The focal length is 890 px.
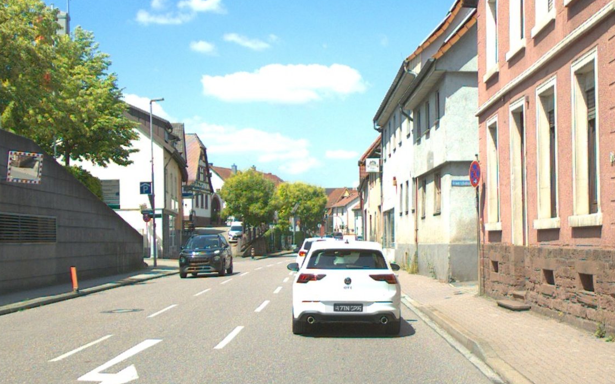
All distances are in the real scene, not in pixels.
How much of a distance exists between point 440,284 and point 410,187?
421 inches

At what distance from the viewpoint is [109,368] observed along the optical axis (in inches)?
411

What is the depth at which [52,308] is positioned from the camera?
69.5ft

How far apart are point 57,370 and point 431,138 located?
62.9 feet

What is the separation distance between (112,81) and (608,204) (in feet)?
110

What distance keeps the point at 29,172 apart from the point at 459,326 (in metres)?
14.7

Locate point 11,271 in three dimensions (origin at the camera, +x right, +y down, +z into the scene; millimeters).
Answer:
(-8197, 2121, 25346)

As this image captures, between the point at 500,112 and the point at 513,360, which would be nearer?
the point at 513,360

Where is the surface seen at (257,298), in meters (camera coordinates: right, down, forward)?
(-1.21, 2.50, 21.87)

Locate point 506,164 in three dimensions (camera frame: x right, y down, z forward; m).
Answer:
(4.01, -0.53, 17.72)

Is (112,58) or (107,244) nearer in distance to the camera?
(107,244)

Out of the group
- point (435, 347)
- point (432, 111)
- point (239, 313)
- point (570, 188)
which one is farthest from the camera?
point (432, 111)

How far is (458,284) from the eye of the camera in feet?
80.7

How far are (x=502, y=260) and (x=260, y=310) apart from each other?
512 cm

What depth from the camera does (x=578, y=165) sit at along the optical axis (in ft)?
42.6

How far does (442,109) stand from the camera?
2596cm

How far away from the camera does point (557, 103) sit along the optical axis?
45.9 ft

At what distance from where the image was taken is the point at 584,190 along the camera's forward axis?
12.9m

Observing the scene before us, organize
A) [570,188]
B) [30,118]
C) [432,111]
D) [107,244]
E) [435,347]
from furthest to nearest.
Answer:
1. [107,244]
2. [30,118]
3. [432,111]
4. [570,188]
5. [435,347]

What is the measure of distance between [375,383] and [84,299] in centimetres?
1638

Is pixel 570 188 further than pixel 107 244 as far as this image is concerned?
No

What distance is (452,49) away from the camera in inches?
992

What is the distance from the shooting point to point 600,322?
38.3 ft
